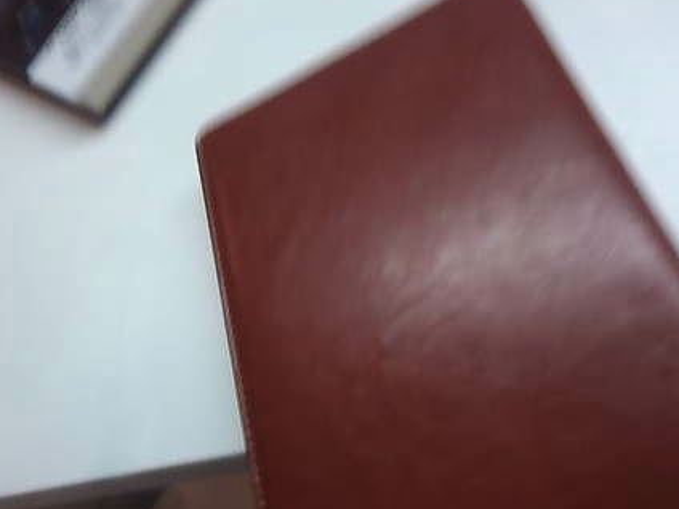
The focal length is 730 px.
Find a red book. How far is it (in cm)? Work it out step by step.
Position in the image: (481, 328)
Opposite edges: (252, 459), (662, 231)
Apparent size = √((662 - 252)² + (459 - 231)²) = 469 px
True size ≈ 14.4 cm
Distance from the camera = focal length × true size / apparent size = 730 × 14.4 / 469 = 22.4 cm
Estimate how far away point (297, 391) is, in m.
0.243
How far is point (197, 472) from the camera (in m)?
0.286
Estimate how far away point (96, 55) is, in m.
0.384
